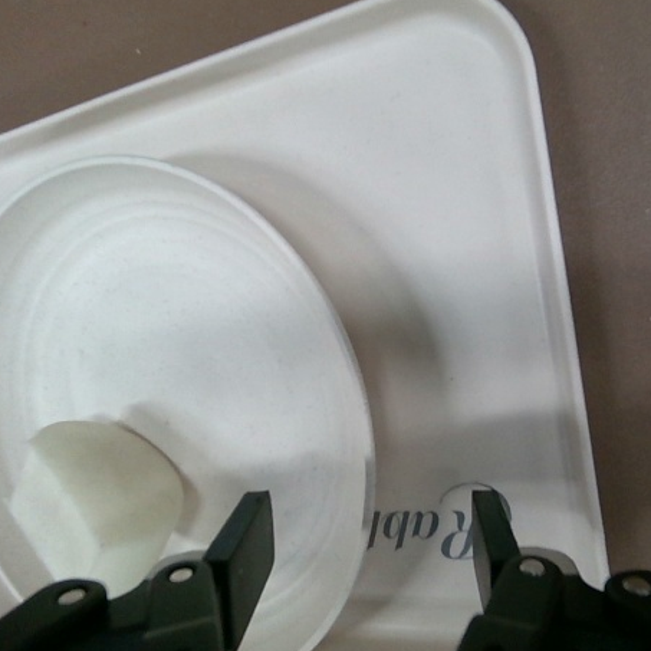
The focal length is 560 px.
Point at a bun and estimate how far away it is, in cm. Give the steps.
Pixel: (95, 493)
Edges: (19, 478), (173, 531)
Span in the image = √((173 − 19)² + (531 − 478)²) = 163 px
Actual span ≈ 5.8 cm
Distance from the camera = focal length × actual span / span in the image = 560 × 5.8 / 163 = 19.9 cm
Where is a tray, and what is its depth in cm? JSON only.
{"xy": [433, 181], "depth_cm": 18.2}
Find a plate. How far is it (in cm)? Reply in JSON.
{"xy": [161, 311], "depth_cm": 22.6}
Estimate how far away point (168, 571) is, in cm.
11.3
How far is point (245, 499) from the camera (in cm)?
14.9
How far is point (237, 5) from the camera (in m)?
0.201
